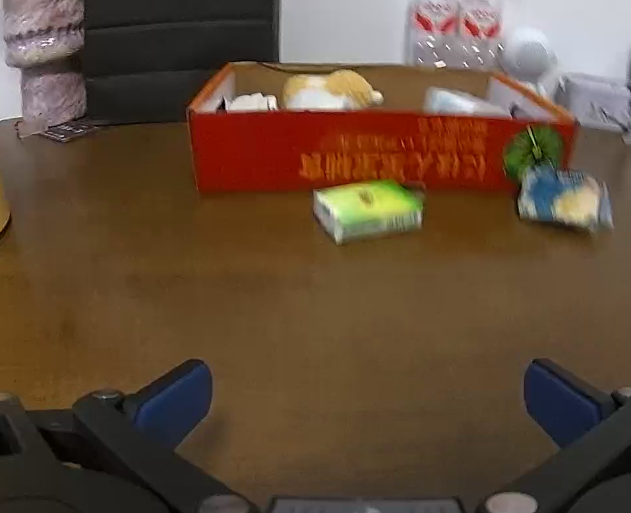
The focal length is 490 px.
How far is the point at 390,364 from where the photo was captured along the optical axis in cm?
23.2

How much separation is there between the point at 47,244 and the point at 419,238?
271mm

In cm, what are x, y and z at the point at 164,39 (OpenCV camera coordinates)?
(-18.8, -25.7, 53.7)

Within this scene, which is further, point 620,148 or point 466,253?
point 620,148

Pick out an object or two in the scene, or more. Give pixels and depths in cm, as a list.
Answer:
- orange-red cardboard box (379,155): 37.8 cm
- blue-yellow packet (565,198): 34.3 cm
- green packet (369,211): 32.9 cm

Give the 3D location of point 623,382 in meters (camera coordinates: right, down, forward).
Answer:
(0.154, 0.066, 0.210)

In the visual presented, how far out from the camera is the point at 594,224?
1.091ft

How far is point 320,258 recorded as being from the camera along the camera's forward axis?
312mm

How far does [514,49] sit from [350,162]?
372 mm

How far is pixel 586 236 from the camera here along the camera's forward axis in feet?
1.104

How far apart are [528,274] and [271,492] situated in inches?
8.29

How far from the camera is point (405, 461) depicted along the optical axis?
0.184 metres

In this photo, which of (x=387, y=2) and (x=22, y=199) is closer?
(x=22, y=199)

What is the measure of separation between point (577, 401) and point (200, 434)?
5.98 inches

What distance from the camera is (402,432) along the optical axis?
0.197 metres

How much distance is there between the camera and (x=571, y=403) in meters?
0.104

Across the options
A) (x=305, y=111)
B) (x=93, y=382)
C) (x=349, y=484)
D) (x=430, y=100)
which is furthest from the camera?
(x=430, y=100)

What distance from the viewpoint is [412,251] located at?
1.051 feet
